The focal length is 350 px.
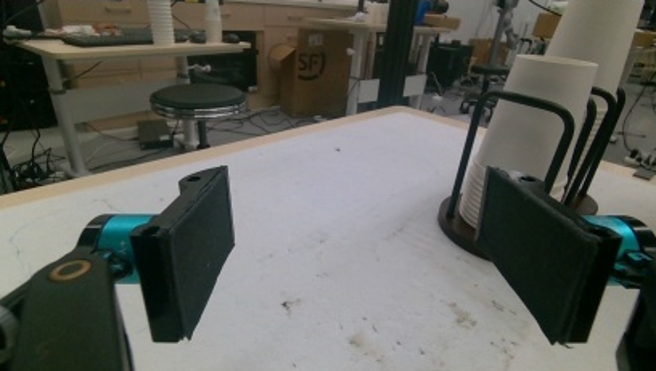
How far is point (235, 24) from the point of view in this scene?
8.209 ft

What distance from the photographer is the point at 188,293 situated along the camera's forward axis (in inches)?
2.88

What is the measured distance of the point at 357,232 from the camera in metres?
0.312

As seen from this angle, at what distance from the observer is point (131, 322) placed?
0.685ft

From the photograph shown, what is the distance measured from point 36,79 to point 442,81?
345.2 centimetres

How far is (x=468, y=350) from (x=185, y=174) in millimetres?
322

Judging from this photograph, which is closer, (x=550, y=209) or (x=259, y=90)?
(x=550, y=209)

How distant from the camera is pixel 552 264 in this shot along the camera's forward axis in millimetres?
73

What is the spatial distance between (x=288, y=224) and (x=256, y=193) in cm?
6.5

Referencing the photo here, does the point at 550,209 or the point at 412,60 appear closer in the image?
the point at 550,209

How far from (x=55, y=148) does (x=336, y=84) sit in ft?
6.211

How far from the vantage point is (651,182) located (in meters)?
0.506

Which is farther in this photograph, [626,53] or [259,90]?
[259,90]

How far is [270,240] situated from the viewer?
0.957 ft

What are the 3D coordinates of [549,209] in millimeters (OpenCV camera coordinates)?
(48, 5, 75)

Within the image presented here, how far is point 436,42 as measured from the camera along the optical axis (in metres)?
3.676

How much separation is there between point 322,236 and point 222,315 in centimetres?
11.0

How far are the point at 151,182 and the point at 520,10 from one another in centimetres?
446.3

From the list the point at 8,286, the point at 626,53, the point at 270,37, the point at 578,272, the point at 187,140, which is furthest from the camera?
the point at 270,37

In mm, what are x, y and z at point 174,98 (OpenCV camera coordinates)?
(-492, -278, 1110)

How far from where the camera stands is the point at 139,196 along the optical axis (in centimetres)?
33.9

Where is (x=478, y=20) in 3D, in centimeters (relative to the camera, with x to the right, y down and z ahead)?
(174.2, -192.1, 403.4)

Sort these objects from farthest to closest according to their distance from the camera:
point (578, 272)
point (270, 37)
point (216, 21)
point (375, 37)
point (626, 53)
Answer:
1. point (270, 37)
2. point (375, 37)
3. point (216, 21)
4. point (626, 53)
5. point (578, 272)
